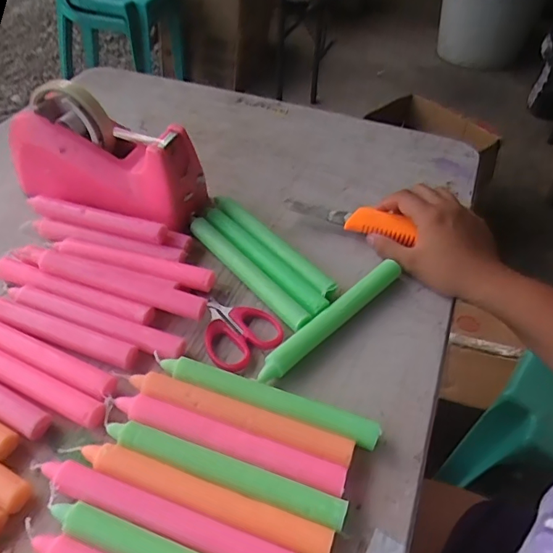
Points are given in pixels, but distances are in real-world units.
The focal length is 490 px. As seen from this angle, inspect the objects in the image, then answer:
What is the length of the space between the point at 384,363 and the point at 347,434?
0.078 m

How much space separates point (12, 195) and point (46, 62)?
6.541ft

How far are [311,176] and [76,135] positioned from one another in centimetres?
24.7

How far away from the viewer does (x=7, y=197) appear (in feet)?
1.722

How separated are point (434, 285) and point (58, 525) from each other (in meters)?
0.340

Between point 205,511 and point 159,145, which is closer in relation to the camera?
point 205,511

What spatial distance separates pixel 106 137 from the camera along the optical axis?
0.468 meters

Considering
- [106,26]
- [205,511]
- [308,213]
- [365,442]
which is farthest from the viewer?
[106,26]

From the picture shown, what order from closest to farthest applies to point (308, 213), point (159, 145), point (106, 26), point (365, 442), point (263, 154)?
point (365, 442), point (159, 145), point (308, 213), point (263, 154), point (106, 26)

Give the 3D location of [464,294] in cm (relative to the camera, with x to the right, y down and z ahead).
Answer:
(16.5, 1.5, 43.5)

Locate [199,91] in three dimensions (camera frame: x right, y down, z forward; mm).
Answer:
(-110, -264, 703)

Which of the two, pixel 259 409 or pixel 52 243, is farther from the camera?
pixel 52 243

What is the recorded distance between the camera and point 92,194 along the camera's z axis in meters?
0.477

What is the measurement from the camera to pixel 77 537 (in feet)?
0.955

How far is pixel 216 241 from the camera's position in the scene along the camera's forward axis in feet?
1.536

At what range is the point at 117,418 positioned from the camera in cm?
35.4

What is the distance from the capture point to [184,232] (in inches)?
19.20

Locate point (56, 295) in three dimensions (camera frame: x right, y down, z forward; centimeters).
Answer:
(-18.4, 1.6, 41.3)

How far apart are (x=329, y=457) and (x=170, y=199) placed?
0.870ft

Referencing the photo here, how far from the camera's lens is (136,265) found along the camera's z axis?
0.439 metres

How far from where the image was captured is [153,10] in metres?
1.803

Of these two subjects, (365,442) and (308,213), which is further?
(308,213)

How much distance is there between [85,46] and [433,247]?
7.184 feet
